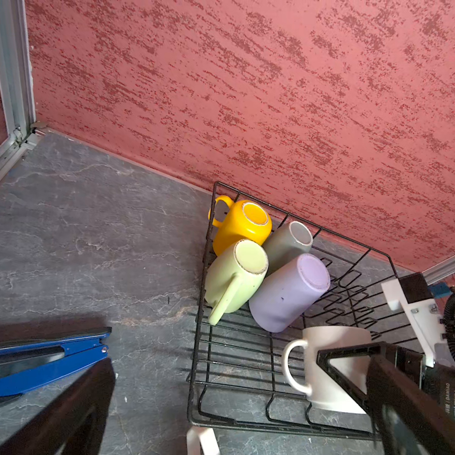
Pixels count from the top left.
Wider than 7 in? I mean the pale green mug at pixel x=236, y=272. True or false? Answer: false
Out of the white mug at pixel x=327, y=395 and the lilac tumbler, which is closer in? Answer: the white mug
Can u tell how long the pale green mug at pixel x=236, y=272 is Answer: 4.6 in
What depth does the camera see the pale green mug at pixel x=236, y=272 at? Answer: 14.1 in
